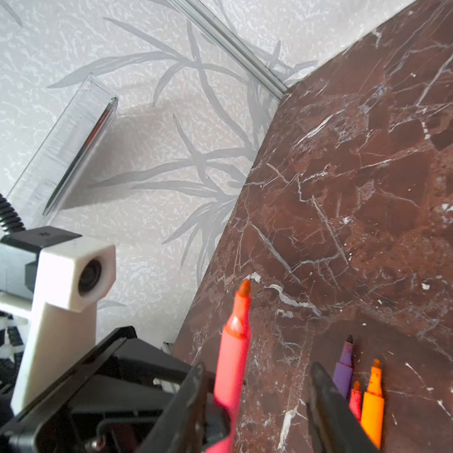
Query: Quick one: tapping the orange pen near (x=373, y=404) to move it farther from the pink pen near (x=236, y=332). left or right side, as seen in the image?
A: right
B: left
Result: B
Query: To stretch a string straight from the camera to one object, which needs the longer string, the purple pen near (x=343, y=371) or the pink pen near (x=236, y=332)?
A: the pink pen
B: the purple pen
Result: B
Query: Moving a pointer leftward across the image, is the pink pen near (x=236, y=332) reached after the orange pen near (x=373, y=404)?
A: yes
B: no
Result: A
Query: Assuming they are the same real size, which would fill more of this camera's frame, the orange pen near (x=373, y=404) or the pink pen near (x=236, y=332)?
A: the orange pen
B: the pink pen
Result: B
Query: With the camera turning leftward, would whatever is at the centre of the current view leave the shot later or earlier than the purple pen near (x=343, y=371)?
A: later
B: earlier
Result: A
